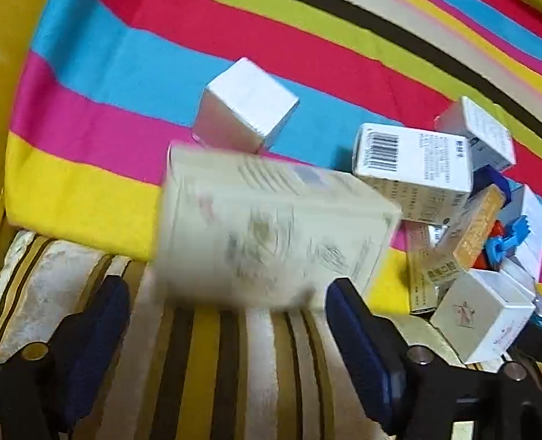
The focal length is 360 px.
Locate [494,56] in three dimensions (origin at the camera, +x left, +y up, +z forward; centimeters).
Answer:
(-35.3, 23.5, 42.5)

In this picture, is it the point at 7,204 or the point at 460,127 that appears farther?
the point at 460,127

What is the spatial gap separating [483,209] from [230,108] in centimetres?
15.8

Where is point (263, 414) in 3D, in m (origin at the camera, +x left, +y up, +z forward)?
(0.001, -0.065, 0.107)

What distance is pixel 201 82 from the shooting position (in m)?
0.212

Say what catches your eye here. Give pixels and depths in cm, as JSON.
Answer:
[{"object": "cream box", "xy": [266, 226], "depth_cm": 12.4}, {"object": "silver cube", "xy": [248, 105], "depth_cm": 16.4}, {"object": "striped cushion", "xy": [231, 422], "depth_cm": 10.1}]

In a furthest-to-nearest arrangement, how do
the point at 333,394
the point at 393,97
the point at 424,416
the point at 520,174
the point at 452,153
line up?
the point at 520,174 → the point at 393,97 → the point at 452,153 → the point at 333,394 → the point at 424,416

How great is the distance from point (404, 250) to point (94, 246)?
0.611ft

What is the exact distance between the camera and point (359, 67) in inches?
10.68

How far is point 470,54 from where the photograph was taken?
1.257ft

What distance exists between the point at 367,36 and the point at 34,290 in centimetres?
32.7

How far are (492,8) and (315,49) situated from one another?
1.599 ft

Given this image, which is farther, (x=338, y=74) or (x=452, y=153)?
(x=338, y=74)

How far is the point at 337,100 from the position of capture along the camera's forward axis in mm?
248

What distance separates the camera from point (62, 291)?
122 mm

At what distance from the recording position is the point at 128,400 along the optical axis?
0.314ft

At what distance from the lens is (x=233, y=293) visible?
0.139m

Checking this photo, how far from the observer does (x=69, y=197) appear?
159 mm
